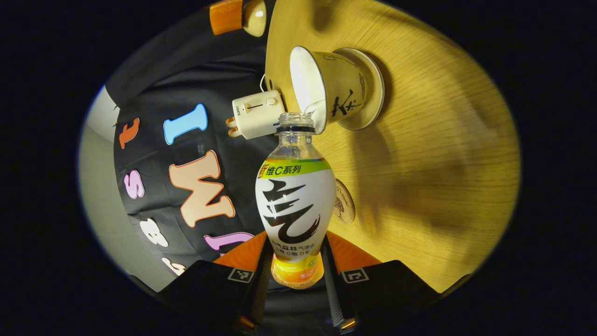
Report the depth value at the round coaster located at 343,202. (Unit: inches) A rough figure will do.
10

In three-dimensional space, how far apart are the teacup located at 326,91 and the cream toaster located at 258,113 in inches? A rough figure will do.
15

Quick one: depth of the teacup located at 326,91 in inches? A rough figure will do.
3

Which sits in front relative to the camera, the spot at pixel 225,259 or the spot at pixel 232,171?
spot at pixel 225,259

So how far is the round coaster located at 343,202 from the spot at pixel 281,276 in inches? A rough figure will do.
7

